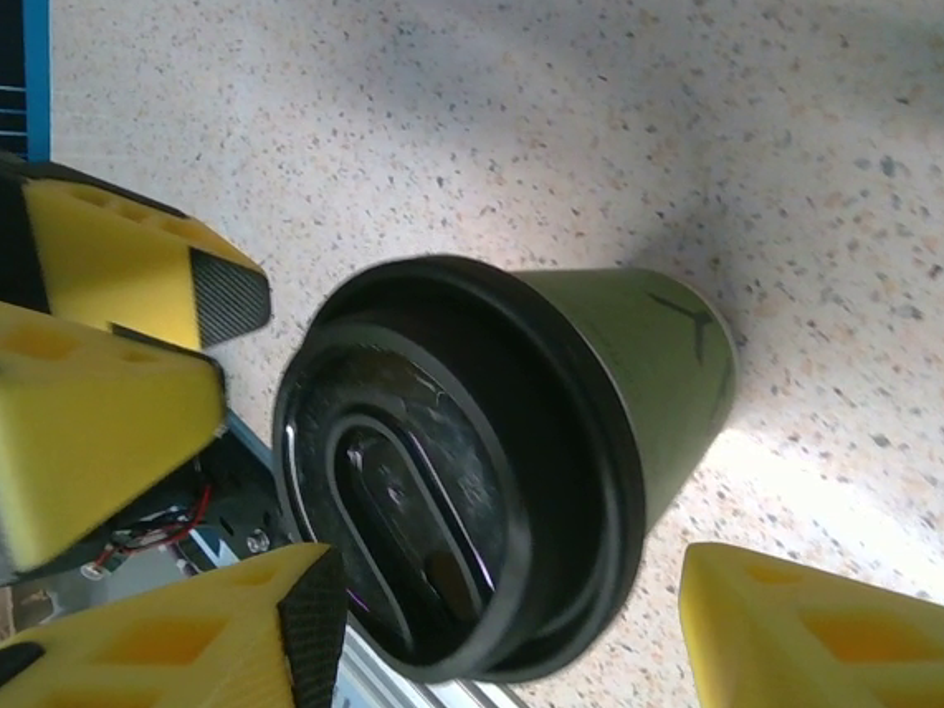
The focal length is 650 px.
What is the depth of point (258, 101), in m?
0.32
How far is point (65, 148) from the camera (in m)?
0.47
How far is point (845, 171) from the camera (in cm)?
17.2
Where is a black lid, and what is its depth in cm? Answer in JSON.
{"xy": [457, 447], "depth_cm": 10.8}
